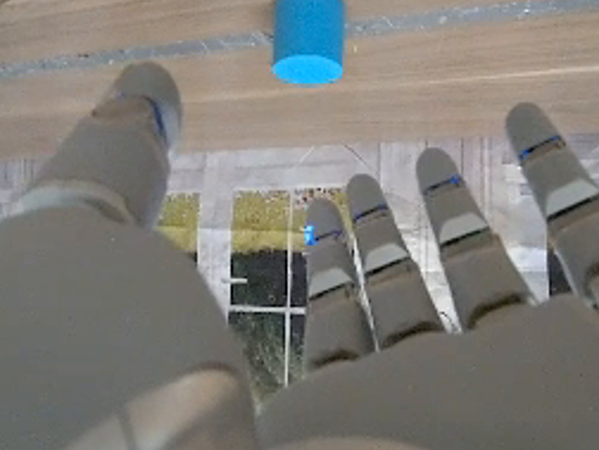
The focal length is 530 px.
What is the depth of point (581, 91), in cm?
41.0
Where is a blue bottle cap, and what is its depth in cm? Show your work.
Pixel: (310, 36)
Opposite edges: (272, 35), (343, 35)
Span in the image = 343 - 272 = 71 px
Physical span ≈ 3.9 cm
Distance from the camera = focal length × physical span / span in the image = 530 × 3.9 / 71 = 29.1 cm
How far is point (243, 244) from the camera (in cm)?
61.2
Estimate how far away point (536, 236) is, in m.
0.521
